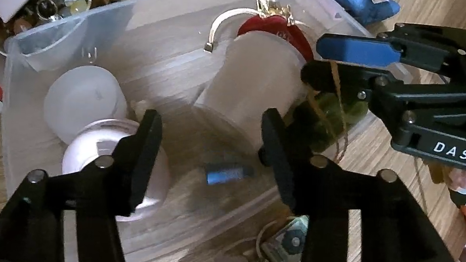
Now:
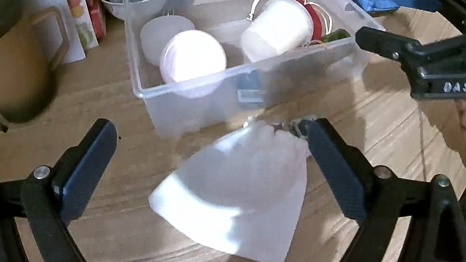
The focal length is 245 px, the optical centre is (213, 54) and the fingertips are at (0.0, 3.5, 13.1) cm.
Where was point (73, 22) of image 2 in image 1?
out of view
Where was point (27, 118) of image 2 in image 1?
out of view
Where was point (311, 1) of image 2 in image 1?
[297, 19]
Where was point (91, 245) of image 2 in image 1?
out of view
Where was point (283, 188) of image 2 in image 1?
out of view
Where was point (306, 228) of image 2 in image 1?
out of view
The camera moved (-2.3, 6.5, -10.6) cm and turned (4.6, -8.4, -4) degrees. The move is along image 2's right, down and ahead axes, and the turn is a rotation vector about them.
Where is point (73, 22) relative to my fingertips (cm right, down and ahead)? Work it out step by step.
Match in image 1: out of view, so can't triangulate
Depth by eye: about 24.6 cm
Right of the camera: about -16.0 cm
Down from the camera: about -3.7 cm
Offset = (right, down, depth) - fingertips = (-16.0, -3.7, 24.6) - (0.0, 3.5, 13.1) = (-16.0, -7.2, 11.5) cm
Is that point where the fingertips would close? no
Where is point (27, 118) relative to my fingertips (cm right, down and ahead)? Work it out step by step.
Match in image 1: out of view, so can't triangulate
Depth by eye: about 19.9 cm
Right of the camera: about -19.9 cm
Down from the camera: about 6.9 cm
Offset = (right, down, depth) - fingertips = (-19.9, 6.9, 19.9) - (0.0, 3.5, 13.1) = (-19.9, 3.4, 6.8) cm
Is that point where the fingertips would close? no
